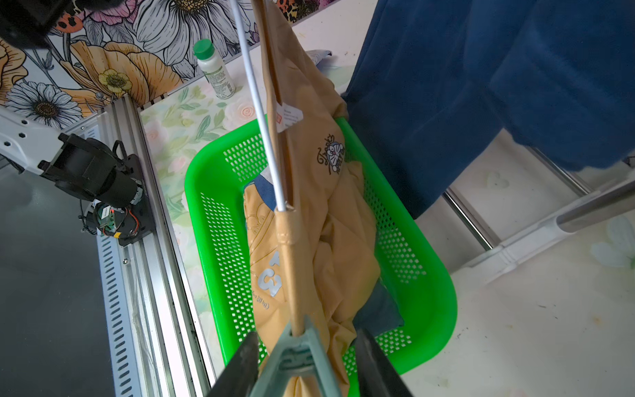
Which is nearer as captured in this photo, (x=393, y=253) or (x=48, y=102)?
(x=393, y=253)

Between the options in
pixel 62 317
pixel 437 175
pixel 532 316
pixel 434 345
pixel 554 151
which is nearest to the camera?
pixel 554 151

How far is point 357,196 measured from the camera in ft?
0.987

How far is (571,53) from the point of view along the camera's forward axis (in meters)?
0.095

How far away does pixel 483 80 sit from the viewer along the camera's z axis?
5.91 inches

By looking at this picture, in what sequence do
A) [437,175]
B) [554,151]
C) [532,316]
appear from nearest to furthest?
[554,151] < [437,175] < [532,316]

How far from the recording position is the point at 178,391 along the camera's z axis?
32.5cm

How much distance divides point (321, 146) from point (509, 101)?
0.155 meters

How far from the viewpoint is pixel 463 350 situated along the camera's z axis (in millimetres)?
313

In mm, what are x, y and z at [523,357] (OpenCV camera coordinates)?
(268, 194, 304)

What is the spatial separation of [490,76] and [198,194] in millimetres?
350

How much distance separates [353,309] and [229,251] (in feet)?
0.658

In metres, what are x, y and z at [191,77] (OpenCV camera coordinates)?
(-0.354, -0.315, 0.644)

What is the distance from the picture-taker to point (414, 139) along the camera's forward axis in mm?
334

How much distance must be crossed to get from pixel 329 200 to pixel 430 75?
19.9 cm

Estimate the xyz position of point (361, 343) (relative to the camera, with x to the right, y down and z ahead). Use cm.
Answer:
(1.6, 4.9, 8.2)

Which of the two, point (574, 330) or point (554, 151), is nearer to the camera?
point (554, 151)

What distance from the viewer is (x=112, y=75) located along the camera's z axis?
1.804ft

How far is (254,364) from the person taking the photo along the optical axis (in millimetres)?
76

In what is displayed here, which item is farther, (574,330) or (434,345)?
(574,330)

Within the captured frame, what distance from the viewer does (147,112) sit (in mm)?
567

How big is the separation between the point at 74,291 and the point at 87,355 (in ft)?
0.385

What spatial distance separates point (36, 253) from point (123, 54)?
1.454 feet
